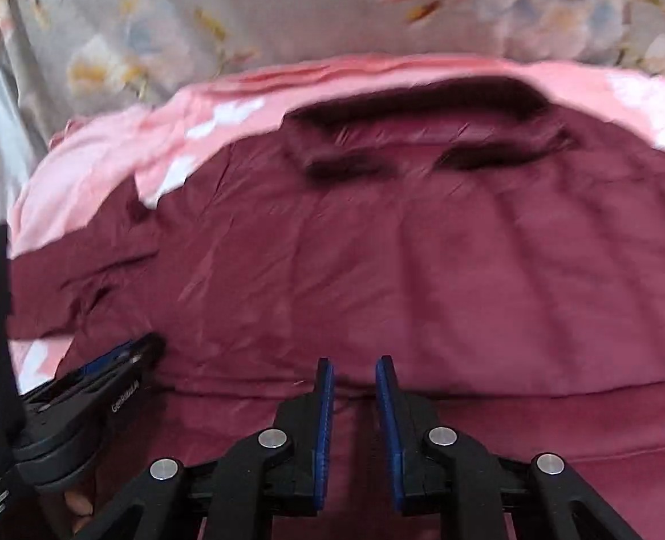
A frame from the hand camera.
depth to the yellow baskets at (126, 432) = Not found
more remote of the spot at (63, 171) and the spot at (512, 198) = The spot at (63, 171)
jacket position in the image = (463, 271)
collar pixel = (423, 128)
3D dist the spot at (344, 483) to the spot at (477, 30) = 48 centimeters
